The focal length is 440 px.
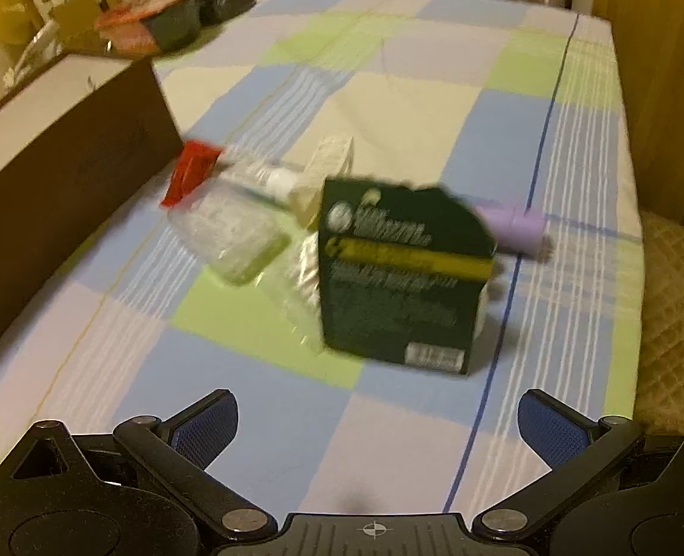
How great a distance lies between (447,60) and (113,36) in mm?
532

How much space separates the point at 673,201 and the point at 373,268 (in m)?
0.836

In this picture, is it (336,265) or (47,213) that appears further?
(47,213)

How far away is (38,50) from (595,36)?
1435 mm

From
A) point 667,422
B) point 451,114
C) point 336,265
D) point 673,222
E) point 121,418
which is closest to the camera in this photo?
point 336,265

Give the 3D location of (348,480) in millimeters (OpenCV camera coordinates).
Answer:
(2, 111, 225)

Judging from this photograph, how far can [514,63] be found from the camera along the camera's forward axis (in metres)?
0.443

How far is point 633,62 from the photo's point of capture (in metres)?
0.551

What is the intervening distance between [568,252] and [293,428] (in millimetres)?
223

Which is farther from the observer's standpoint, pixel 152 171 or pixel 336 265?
pixel 152 171

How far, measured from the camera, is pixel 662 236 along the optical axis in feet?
2.114

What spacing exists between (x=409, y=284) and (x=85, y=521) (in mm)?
193

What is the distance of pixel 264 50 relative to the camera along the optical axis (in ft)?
1.790

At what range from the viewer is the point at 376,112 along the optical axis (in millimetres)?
416

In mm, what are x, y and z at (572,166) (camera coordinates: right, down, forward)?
(198, -98, 338)

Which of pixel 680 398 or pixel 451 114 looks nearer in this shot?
pixel 451 114

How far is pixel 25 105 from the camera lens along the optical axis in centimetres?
43.7

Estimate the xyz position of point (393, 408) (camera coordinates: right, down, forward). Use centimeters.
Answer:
(2.9, 7.5, 24.6)

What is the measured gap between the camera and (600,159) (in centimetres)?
33.9

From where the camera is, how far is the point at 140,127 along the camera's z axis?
37.8 centimetres

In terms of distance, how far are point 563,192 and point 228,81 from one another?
41.4 centimetres

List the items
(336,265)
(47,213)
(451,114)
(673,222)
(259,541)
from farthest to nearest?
(673,222) → (451,114) → (47,213) → (336,265) → (259,541)

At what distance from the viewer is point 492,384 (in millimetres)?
243
